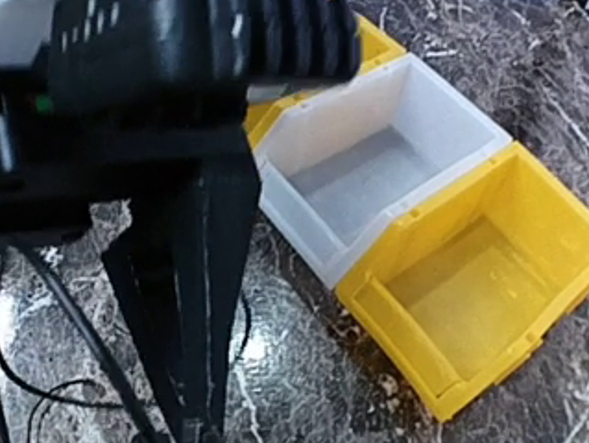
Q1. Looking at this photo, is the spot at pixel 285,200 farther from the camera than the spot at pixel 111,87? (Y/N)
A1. Y.

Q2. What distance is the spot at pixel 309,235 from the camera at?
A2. 0.45 m.

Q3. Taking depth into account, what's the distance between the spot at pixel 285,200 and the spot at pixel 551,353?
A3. 0.24 m.

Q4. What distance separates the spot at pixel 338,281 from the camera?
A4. 0.43 m.

